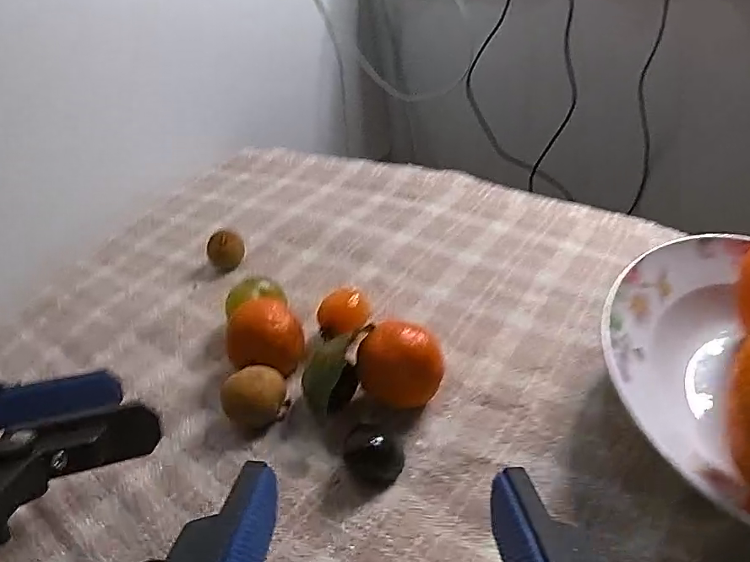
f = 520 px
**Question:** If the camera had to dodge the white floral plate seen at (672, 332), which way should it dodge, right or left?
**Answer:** Left.

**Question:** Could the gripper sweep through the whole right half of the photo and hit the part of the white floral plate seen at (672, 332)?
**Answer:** Yes.

